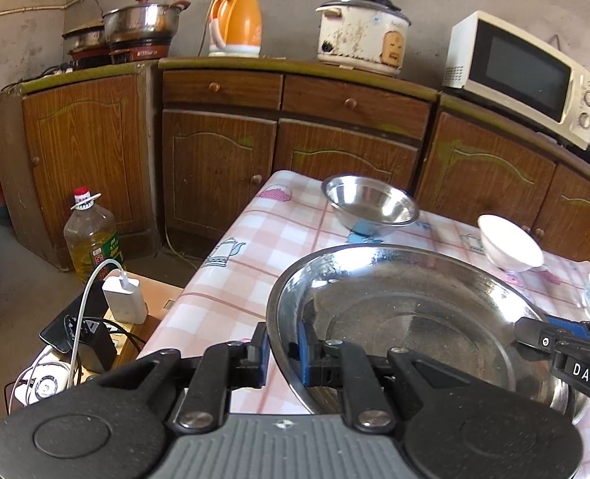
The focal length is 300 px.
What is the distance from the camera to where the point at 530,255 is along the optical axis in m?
0.453

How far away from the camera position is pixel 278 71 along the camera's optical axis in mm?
686

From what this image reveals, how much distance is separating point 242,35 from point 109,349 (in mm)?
881

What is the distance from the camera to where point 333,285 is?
0.203m

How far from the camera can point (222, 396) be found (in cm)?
6.7

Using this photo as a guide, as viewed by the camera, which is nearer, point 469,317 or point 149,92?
point 469,317

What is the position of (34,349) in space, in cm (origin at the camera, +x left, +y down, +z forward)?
(78.9, 31.6, 61.4)

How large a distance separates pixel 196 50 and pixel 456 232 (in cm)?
112.2

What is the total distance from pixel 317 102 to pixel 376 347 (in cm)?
67.3

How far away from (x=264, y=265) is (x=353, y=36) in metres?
0.718

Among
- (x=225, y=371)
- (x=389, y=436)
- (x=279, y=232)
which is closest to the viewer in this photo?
(x=389, y=436)

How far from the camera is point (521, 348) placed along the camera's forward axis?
0.513 feet

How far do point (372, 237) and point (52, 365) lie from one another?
0.529 meters

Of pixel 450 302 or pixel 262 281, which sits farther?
pixel 262 281

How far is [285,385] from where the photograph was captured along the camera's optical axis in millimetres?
248

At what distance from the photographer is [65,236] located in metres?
0.713

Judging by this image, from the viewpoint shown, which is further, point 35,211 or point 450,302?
point 35,211

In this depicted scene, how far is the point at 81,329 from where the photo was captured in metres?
0.265

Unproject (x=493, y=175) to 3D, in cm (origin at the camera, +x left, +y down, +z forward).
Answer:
(-51.7, -17.6, 65.8)

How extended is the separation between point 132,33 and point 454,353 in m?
1.153

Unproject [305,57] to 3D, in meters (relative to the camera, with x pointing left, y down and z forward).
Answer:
(-0.047, -0.733, 1.056)

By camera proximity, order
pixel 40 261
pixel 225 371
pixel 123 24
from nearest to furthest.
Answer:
pixel 225 371, pixel 123 24, pixel 40 261

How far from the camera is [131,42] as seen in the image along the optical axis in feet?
2.462
